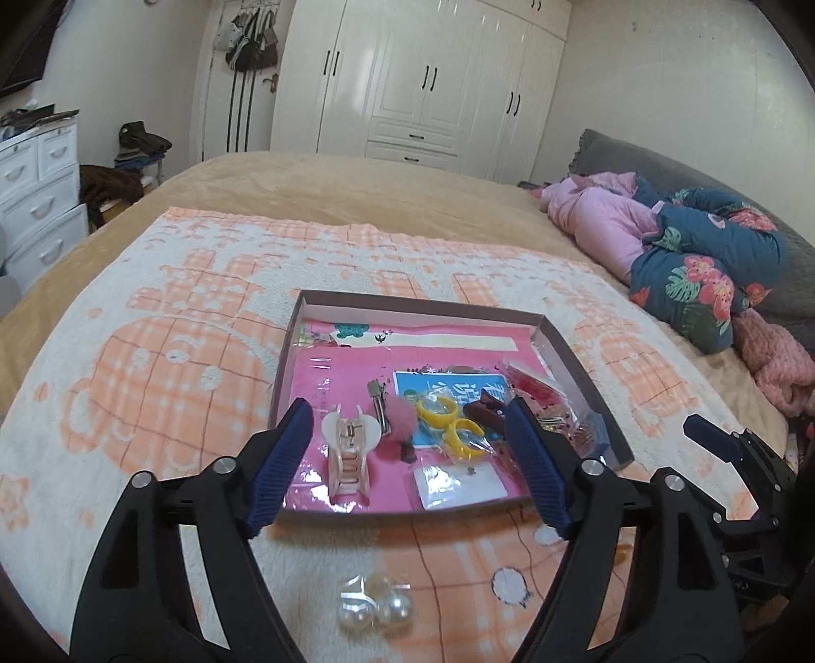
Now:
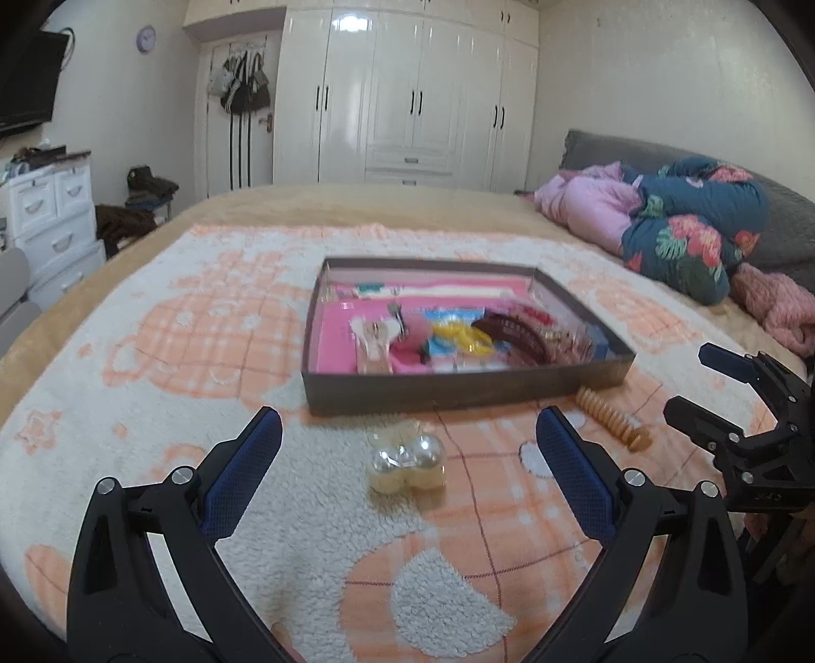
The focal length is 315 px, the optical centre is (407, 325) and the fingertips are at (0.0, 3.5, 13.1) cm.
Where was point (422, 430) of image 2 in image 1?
[395, 586]
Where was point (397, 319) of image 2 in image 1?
[379, 413]
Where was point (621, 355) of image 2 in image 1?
[622, 462]
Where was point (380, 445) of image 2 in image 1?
[351, 592]
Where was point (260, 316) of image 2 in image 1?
[220, 370]
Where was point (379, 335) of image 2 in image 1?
[355, 441]
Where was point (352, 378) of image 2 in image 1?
[323, 512]
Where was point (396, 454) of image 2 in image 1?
[367, 607]
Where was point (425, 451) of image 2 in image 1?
[396, 608]
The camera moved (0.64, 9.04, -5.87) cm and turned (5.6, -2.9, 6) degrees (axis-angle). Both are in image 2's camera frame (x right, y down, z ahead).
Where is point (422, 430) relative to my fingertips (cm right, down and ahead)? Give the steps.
In image 1: (395, 586)
Lens distortion: too large to triangulate
Estimated depth ≈ 16.9 cm
Right of the camera ≈ 0.9 cm
Down from the camera ≈ 5.9 cm
Offset = (right, down, depth) - fingertips = (0.9, 5.9, 16.9) - (0.0, 3.5, 13.1) = (0.9, 2.4, 3.8) cm
Is that point where the fingertips would close? no
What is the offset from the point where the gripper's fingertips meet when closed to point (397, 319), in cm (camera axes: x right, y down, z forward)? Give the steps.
In image 1: (379, 413)
Lens distortion: small
Corrected for the turn = (379, 413) rotated by (-5.6, 2.9, -6) degrees = (406, 449)
Shift in y = 449 - 319 = 130 px
Pixels from centre = 449 - 325 = 124 px
Depth = (focal length * move down - pixels from centre * move ahead) / shift = (315 * 9.04 - 124 * (-5.87)) / 130 = (2847.6 - (-727.88)) / 130 = 3575.48 / 130 = 27.5 cm
Right of the camera = (x - centre x) * depth / focal length = (397 - 407) * 27.5 / 315 = -0.9 cm
Down from the camera = (y - centre y) * depth / focal length = (319 - 325) * 27.5 / 315 = -0.5 cm
Offset = (right, down, depth) - fingertips = (-0.9, -0.5, 27.5) - (0.0, 3.5, 13.1) = (-0.9, -4.0, 14.4) cm
Is that point where the fingertips would close? no
